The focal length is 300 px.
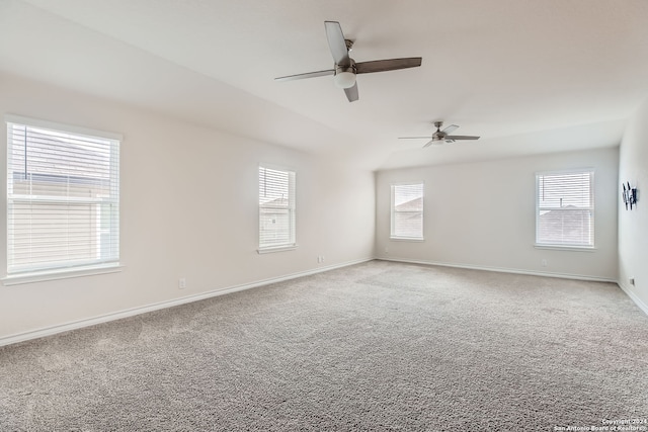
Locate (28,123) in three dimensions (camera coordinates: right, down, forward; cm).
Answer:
(-283, -88, 287)

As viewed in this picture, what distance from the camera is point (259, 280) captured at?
5066 mm

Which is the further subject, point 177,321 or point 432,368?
point 177,321

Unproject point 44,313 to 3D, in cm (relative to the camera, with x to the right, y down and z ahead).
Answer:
(-277, 96, 296)

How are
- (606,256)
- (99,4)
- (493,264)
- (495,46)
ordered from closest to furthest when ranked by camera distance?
(99,4)
(495,46)
(606,256)
(493,264)

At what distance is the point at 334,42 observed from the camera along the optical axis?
7.18 feet

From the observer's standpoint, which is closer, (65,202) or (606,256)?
(65,202)

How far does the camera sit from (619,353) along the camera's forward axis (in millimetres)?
2609

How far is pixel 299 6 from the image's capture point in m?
2.17

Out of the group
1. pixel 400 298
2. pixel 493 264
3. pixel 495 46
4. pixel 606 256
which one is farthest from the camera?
pixel 493 264

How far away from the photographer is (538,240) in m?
6.03

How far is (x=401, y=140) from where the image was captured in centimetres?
601

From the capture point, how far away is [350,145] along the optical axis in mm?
6078

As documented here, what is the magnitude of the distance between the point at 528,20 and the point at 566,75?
1.36 m

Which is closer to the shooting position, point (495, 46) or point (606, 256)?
point (495, 46)

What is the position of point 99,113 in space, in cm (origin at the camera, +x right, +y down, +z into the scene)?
(-249, -113, 332)

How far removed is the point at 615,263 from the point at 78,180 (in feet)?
27.0

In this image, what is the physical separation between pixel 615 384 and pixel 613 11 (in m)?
2.67

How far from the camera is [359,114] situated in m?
4.51

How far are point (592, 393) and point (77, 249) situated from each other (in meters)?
4.72

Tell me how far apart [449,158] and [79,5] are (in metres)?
6.45

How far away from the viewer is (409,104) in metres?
4.05

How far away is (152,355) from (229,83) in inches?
115
